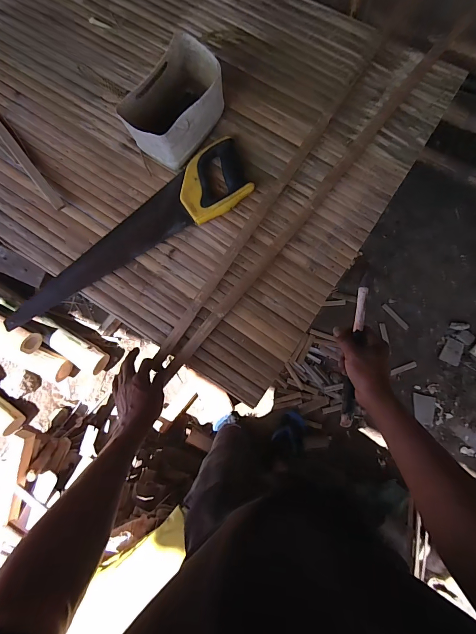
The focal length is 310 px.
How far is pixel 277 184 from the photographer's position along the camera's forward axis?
64.4cm

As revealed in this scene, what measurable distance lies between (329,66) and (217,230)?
44.9 centimetres

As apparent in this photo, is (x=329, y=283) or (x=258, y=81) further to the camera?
(x=258, y=81)

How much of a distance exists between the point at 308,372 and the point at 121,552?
0.885 meters

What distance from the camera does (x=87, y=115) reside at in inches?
28.51

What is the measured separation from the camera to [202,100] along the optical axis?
0.597 metres

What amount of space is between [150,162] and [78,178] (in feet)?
0.547

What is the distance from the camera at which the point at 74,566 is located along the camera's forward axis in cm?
32.2

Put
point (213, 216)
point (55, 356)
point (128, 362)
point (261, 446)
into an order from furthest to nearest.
1. point (55, 356)
2. point (261, 446)
3. point (213, 216)
4. point (128, 362)

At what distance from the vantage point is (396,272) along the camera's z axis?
1.399 m

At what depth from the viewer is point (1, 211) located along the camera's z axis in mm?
690

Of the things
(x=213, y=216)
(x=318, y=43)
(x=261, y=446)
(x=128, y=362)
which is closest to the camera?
(x=128, y=362)

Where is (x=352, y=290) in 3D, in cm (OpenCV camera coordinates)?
(50.0, -11.6, 137.4)

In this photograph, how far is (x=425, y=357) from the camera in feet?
4.425

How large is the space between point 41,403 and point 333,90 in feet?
4.975

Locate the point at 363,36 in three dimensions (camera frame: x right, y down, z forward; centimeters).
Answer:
(27.6, -62.0, 69.6)

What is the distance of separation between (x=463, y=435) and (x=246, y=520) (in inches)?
51.61

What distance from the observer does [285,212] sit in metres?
0.648

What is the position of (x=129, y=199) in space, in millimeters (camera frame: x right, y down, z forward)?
(-235, -254, 680)

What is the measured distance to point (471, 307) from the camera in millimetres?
1335

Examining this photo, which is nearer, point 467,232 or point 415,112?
point 415,112

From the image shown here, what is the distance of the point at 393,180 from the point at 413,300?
87.8 centimetres

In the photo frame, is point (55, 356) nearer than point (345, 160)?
No
